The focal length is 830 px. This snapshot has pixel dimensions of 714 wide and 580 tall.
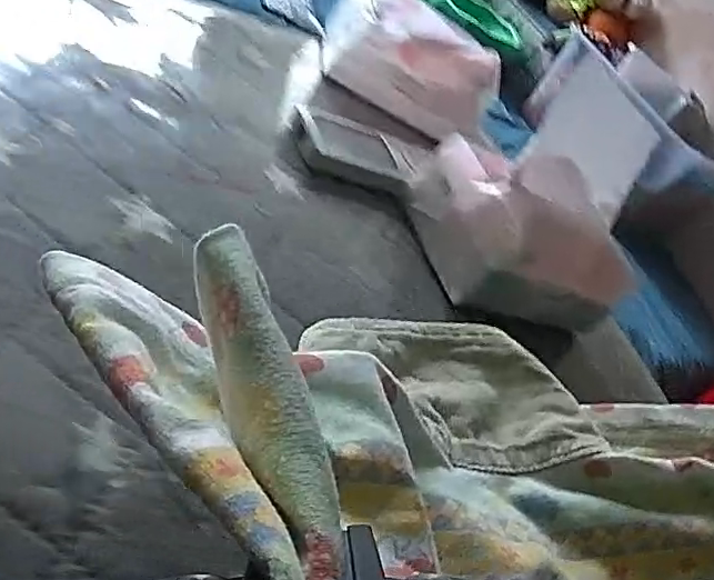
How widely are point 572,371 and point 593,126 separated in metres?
0.141

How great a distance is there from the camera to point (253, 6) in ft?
4.833

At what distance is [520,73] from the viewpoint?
6.229 ft

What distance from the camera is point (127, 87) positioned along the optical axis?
392 millimetres

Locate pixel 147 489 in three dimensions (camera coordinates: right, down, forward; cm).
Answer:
(-6.3, 6.0, 23.7)

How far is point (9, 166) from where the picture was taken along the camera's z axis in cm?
30.3

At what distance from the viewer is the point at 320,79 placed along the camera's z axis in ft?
1.749

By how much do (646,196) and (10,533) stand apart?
1615mm

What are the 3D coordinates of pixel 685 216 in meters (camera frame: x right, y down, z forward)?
(0.749, -0.175, 1.767)

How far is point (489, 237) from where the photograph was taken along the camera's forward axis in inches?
16.36

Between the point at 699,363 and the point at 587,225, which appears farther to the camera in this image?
the point at 699,363

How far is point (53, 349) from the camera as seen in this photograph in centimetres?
25.3

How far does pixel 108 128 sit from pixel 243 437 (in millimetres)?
251

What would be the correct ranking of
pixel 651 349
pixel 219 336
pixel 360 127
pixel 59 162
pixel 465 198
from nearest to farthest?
pixel 219 336, pixel 59 162, pixel 465 198, pixel 360 127, pixel 651 349

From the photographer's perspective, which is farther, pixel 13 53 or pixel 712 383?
pixel 712 383

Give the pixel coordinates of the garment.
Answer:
(530, 453)

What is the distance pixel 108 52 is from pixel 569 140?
0.251 meters

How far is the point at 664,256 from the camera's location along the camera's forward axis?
1777 millimetres
